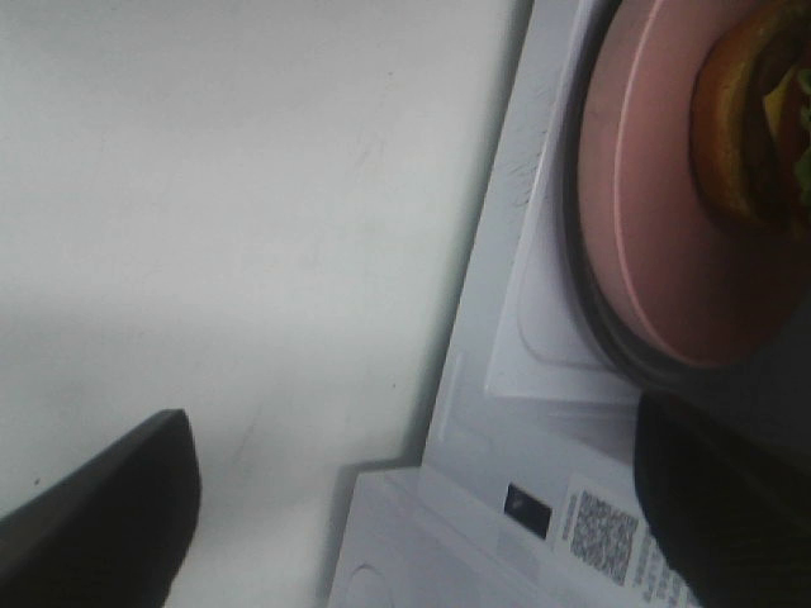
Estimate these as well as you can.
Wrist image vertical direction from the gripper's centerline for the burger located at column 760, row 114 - up
